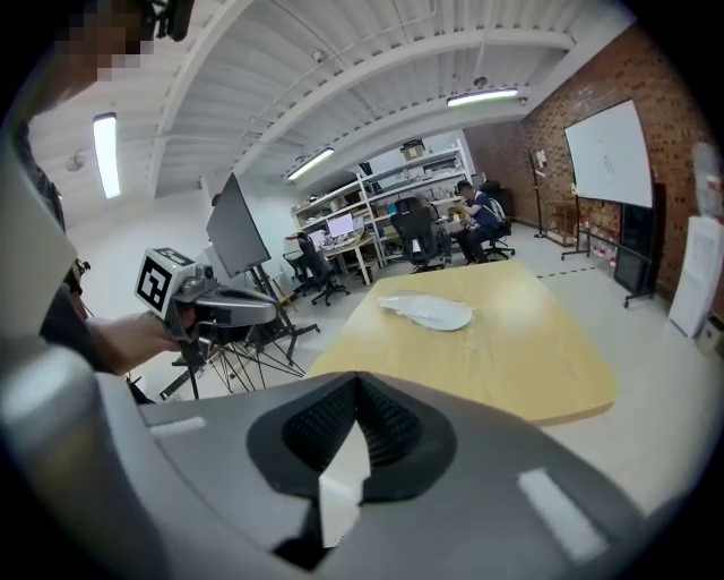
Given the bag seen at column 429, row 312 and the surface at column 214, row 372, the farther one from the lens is the surface at column 214, row 372.
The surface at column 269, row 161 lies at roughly 2.76 m from the camera.
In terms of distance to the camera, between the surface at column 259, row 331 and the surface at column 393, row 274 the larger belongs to the surface at column 393, row 274.
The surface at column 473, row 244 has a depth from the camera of 1.96 m.
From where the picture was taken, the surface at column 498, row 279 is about 0.48 m away.
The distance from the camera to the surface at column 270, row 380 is 1.43 m.
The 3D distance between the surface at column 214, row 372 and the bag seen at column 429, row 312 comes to 2.76 m.
